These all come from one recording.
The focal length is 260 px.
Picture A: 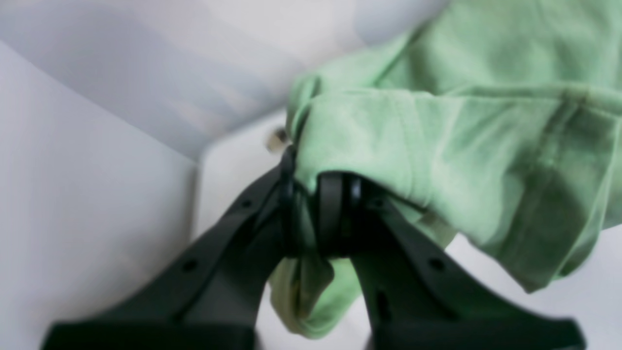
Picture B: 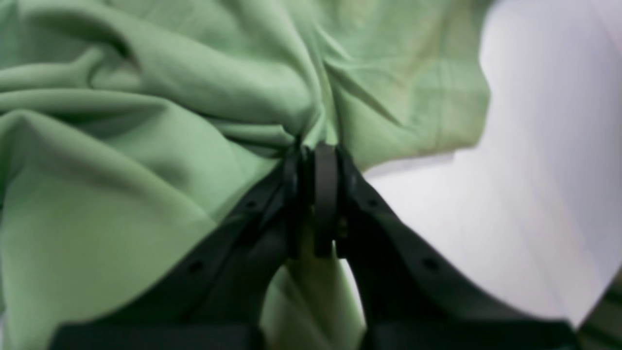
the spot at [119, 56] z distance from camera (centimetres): 11
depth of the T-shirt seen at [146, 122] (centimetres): 10
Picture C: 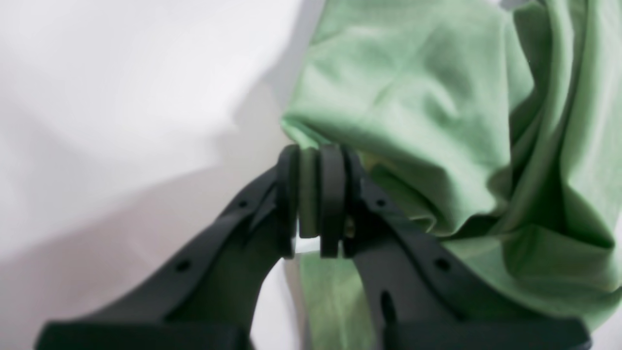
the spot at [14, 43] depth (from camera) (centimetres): 13
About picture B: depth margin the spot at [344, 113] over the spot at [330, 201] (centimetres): 4
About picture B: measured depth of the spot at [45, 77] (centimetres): 10
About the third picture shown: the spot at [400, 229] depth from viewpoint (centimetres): 7
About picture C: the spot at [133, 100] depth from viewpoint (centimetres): 14
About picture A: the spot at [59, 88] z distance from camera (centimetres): 50
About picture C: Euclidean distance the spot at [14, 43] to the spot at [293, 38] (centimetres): 14
